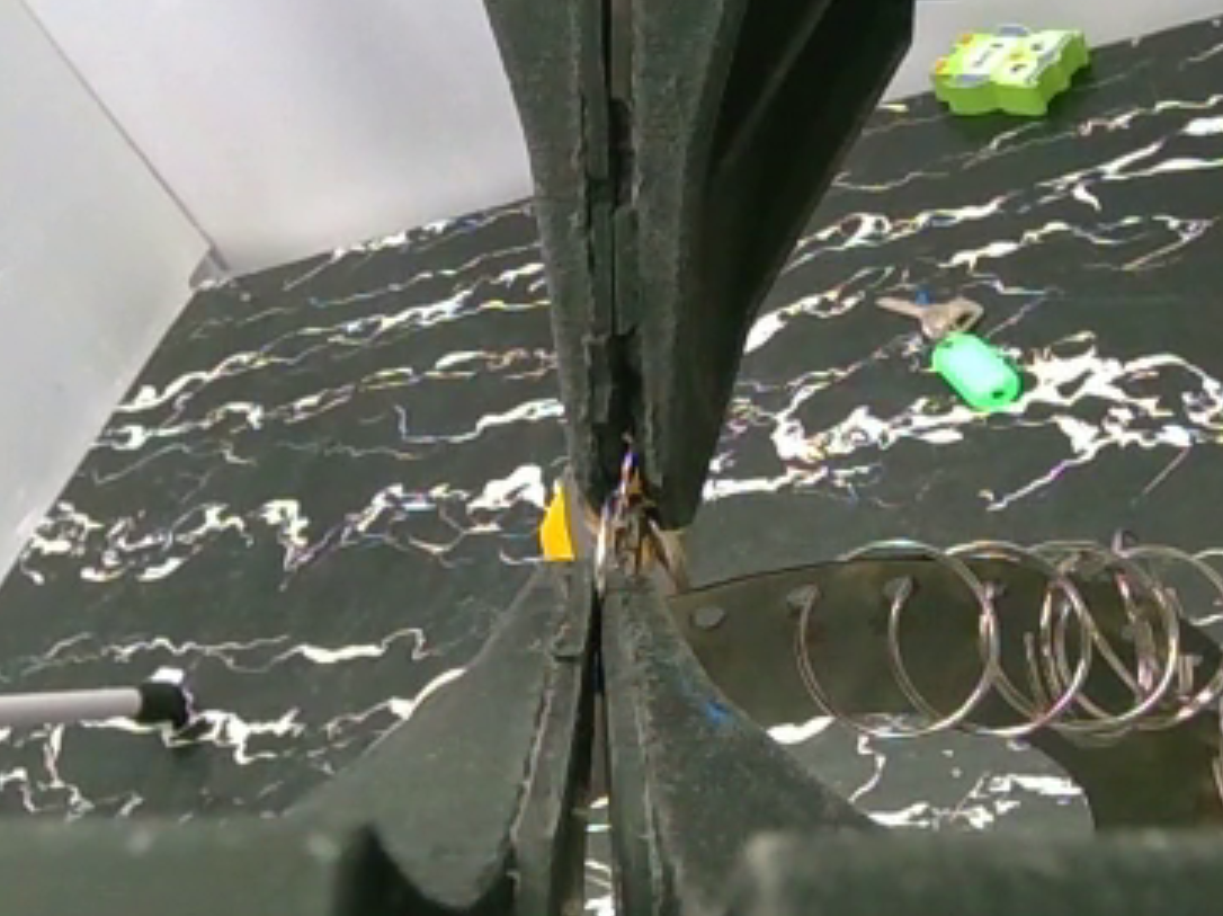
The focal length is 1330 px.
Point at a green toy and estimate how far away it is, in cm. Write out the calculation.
Position in the image: (1011, 69)
Opposite edges: (934, 68), (1072, 75)
Apparent size = √((1072 − 934)² + (75 − 68)²) = 138 px
Real size ≈ 7.2 cm
Depth = focal length × real size / apparent size = 1330 × 7.2 / 138 = 69.4 cm
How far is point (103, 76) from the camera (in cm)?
89.0
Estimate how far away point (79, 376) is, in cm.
86.5
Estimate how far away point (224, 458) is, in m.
0.771
